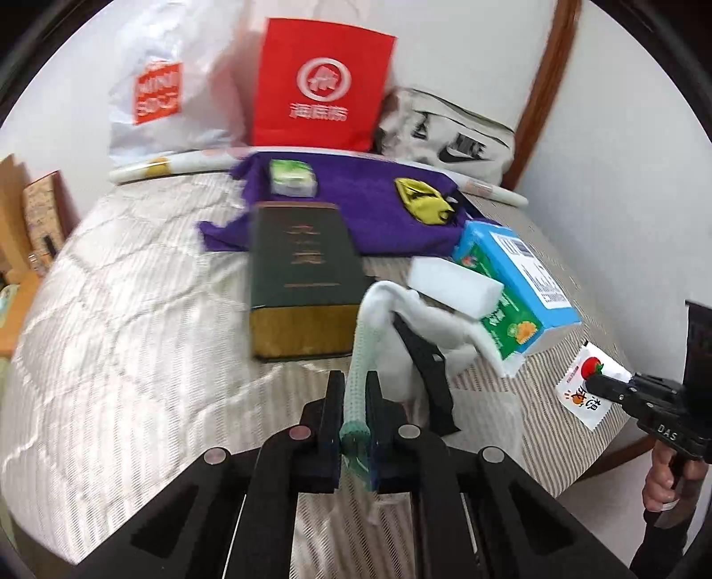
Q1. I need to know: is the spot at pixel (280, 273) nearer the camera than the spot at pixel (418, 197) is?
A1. yes

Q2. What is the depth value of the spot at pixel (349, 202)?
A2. Its depth is about 13.9 in.

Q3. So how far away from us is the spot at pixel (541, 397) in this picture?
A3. 8.7 in.

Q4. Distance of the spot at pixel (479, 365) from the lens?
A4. Roughly 9.0 in.

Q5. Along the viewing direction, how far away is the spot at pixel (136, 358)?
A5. About 6.4 in from the camera.

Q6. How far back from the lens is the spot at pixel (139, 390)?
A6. Somewhere near 5.8 in.

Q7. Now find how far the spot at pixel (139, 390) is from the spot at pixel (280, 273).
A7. My estimate is 5.4 in.

